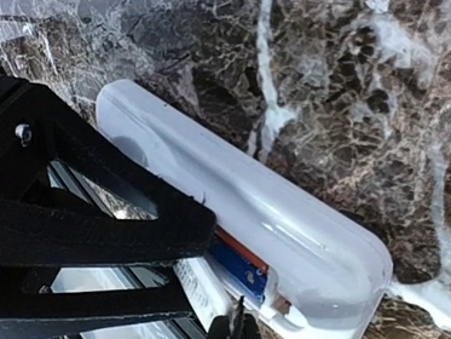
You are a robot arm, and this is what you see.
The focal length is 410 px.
[request] To get to the batteries located at column 246, row 268, what vertical direction in the photo does the remote control located at column 279, row 217 need to move in? Return JSON.
[reply] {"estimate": "down"}
[request] In the camera image, which side of the gripper is the remote control located at column 279, row 217 on: left or right? Return JSON.
[reply] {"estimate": "right"}
